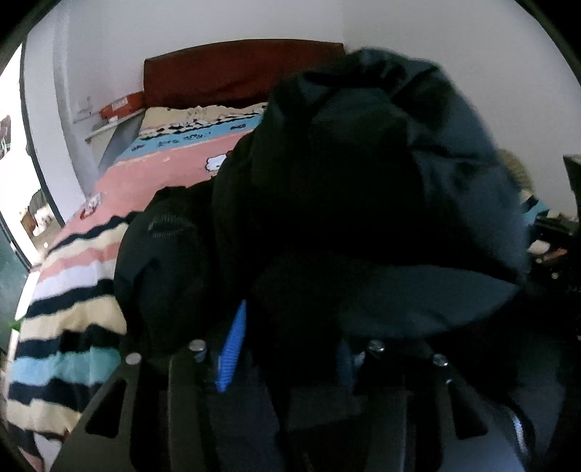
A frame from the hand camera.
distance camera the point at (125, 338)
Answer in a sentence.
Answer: The estimated depth of the point at (125, 338) from the camera is 15.8 cm.
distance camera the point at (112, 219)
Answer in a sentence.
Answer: The estimated depth of the point at (112, 219) from the camera is 33.9 cm.
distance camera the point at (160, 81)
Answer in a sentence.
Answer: The estimated depth of the point at (160, 81) from the camera is 99.0 cm.
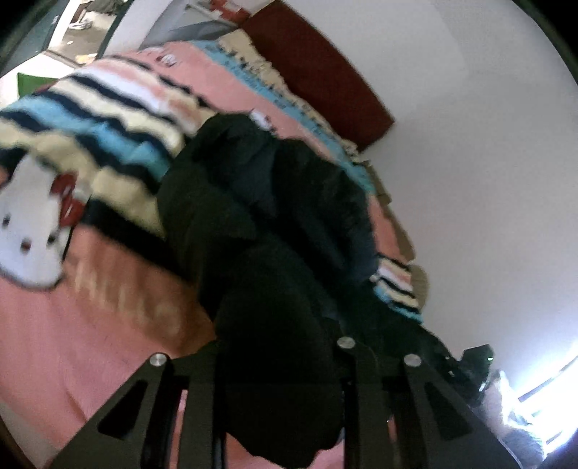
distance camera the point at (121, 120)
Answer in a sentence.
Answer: The estimated depth of the point at (121, 120) from the camera is 23.8 cm.
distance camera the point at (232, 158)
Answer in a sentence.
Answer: The estimated depth of the point at (232, 158) from the camera is 28.5 cm.
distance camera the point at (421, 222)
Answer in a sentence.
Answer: The estimated depth of the point at (421, 222) from the camera is 114.7 cm.
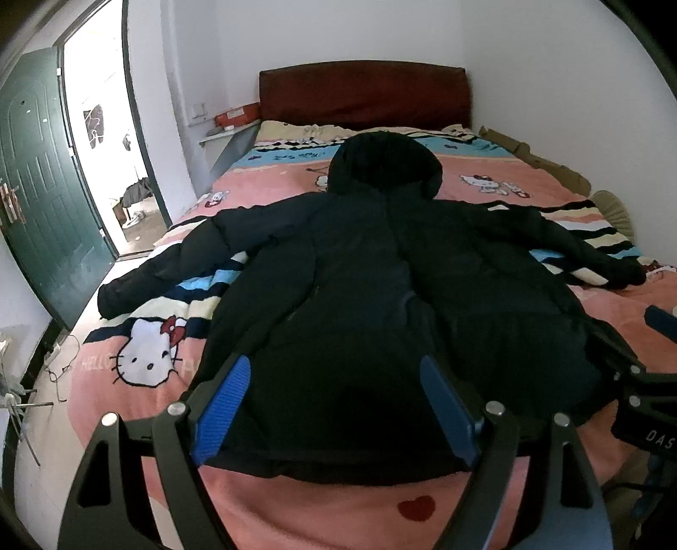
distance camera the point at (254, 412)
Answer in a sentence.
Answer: The estimated depth of the point at (254, 412) from the camera is 18.3 cm.
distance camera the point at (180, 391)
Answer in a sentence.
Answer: The estimated depth of the point at (180, 391) from the camera is 25.9 cm.
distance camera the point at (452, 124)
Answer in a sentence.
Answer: The estimated depth of the point at (452, 124) from the camera is 145.6 cm.
